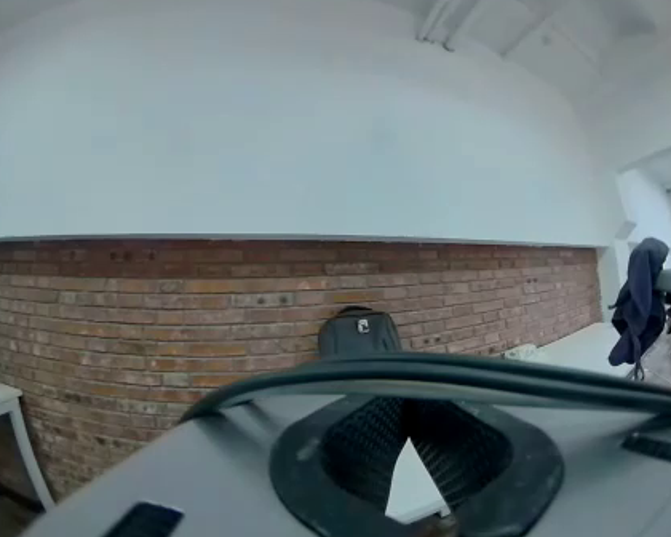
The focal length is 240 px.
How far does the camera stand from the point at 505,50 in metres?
1.181

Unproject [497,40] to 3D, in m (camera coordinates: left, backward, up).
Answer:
(-1.137, -1.128, 1.806)

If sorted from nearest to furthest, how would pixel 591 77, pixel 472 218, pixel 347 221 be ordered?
pixel 347 221
pixel 472 218
pixel 591 77

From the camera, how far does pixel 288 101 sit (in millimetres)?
885

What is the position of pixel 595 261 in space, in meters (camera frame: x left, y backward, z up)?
(-2.241, -1.341, 0.032)

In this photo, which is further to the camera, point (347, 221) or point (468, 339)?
point (468, 339)

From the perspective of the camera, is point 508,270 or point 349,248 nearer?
point 349,248

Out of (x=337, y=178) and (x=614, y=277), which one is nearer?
(x=337, y=178)

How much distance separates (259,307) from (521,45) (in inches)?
102.18

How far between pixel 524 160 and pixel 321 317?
1464mm

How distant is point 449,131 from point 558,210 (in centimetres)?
92.1

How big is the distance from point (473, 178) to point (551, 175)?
801mm

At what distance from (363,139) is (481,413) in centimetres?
103.2

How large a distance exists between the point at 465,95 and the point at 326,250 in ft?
3.980

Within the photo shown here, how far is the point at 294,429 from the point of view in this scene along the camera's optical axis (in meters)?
0.074

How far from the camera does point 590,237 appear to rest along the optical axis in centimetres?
114.1

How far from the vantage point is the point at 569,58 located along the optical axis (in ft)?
3.382

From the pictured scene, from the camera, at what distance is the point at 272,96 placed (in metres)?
0.875

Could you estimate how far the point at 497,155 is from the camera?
3.416ft

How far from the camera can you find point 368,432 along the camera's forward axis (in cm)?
8.2

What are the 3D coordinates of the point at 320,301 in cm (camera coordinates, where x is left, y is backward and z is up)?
(6.2, -97.3, -13.0)

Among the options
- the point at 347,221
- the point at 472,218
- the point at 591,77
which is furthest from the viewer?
the point at 591,77

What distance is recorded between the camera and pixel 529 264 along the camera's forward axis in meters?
1.178
